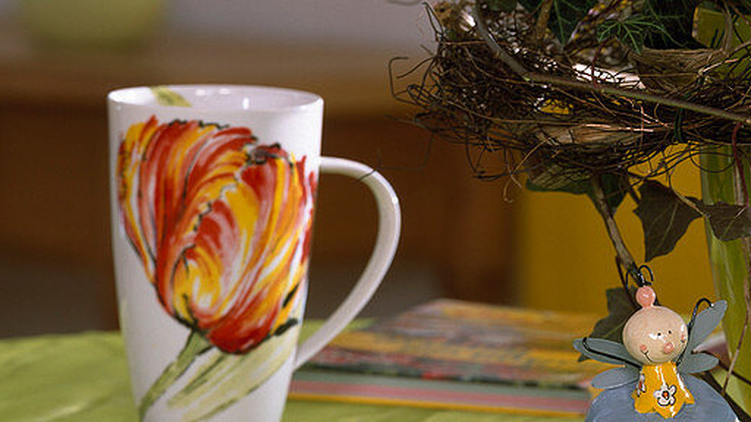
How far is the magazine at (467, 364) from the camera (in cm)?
168.7
